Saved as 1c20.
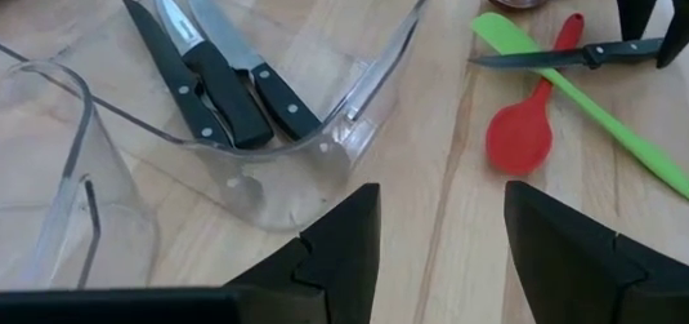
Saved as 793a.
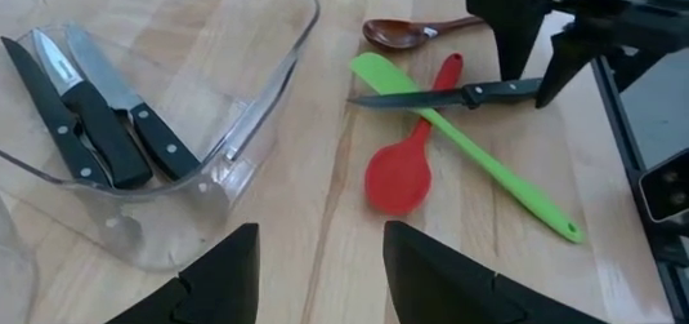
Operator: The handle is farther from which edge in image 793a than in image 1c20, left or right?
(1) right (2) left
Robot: (1) right
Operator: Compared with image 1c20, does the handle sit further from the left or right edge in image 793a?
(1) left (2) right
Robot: (2) right
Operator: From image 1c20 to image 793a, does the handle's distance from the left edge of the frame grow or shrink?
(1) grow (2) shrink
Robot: (2) shrink
